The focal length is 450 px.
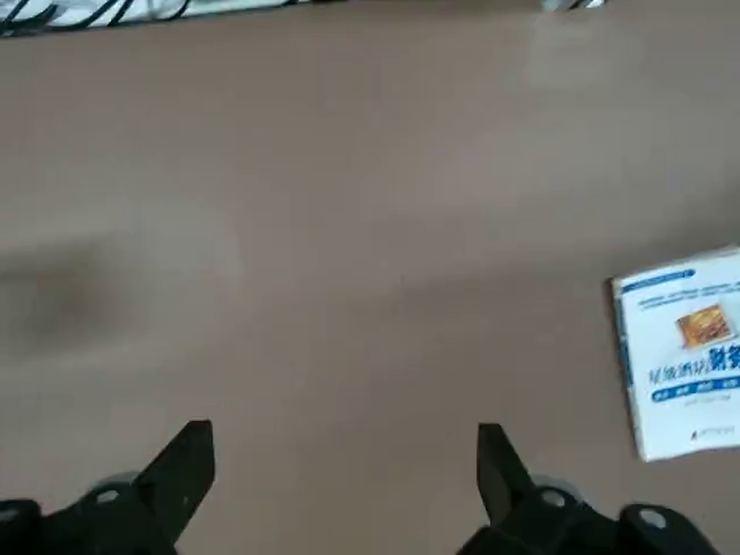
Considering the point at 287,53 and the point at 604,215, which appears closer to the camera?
the point at 287,53

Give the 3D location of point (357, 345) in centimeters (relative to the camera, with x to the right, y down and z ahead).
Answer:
(-1.6, 7.1, 52.1)

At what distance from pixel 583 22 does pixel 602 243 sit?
0.841 ft

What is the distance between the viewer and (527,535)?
0.261 feet

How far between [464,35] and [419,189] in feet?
0.58

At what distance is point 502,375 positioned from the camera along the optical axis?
1.783ft

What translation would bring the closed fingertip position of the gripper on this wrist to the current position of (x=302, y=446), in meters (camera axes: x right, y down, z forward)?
(-0.074, 0.142, 0.371)

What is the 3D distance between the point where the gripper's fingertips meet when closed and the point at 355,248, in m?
0.36

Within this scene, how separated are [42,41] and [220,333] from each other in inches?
13.63

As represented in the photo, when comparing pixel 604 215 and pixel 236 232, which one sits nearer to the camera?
pixel 236 232

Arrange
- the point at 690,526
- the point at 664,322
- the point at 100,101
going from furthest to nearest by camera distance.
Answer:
1. the point at 664,322
2. the point at 100,101
3. the point at 690,526

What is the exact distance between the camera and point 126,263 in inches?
18.98

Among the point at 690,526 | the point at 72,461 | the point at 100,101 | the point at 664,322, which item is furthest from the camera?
the point at 664,322

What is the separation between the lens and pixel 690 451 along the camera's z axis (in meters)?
0.55

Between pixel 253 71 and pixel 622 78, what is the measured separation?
424 mm

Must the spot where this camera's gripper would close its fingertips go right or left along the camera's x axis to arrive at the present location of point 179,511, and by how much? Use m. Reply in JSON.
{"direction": "left", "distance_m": 0.043}

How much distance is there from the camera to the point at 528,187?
0.52 meters

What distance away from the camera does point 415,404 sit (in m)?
0.54

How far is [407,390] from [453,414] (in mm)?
66

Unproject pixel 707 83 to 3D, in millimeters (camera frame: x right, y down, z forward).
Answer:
(403, -241, 536)

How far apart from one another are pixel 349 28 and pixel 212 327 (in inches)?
14.23

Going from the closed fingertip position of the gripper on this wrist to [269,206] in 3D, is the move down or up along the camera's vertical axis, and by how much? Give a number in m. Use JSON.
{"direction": "up", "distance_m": 0.136}

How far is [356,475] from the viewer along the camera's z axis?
0.54 m

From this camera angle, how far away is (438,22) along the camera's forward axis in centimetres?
49.3

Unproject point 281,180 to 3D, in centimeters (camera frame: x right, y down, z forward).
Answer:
(-9.9, -11.3, 49.2)

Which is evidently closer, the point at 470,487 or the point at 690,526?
the point at 690,526

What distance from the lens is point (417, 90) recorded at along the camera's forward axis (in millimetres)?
498
